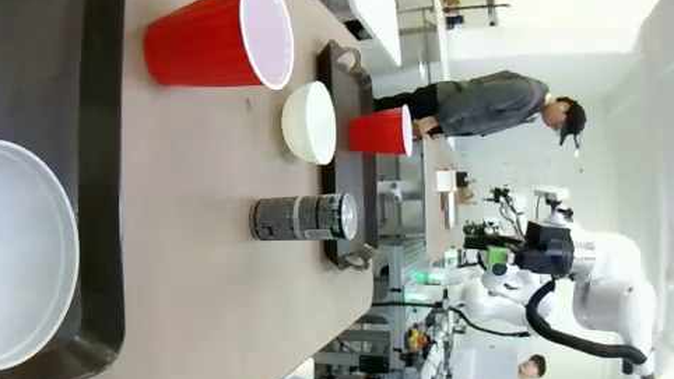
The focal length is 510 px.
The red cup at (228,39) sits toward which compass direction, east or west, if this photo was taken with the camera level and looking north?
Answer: West
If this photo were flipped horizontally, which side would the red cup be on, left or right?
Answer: Right
